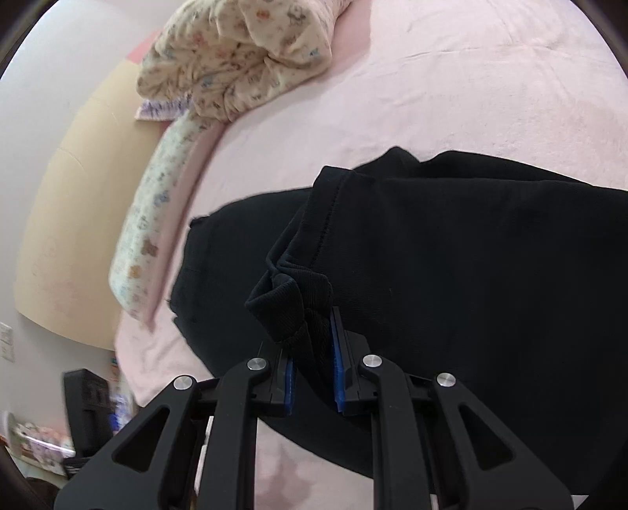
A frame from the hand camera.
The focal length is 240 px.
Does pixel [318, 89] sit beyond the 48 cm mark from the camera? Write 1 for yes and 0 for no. 0
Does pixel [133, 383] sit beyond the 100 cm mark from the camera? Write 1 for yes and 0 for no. 0
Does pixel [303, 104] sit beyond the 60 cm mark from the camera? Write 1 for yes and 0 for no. 0
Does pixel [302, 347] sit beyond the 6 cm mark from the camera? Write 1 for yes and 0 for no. 1
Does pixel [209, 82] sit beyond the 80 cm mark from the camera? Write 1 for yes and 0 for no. 0
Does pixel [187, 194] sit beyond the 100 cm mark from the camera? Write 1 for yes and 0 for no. 0
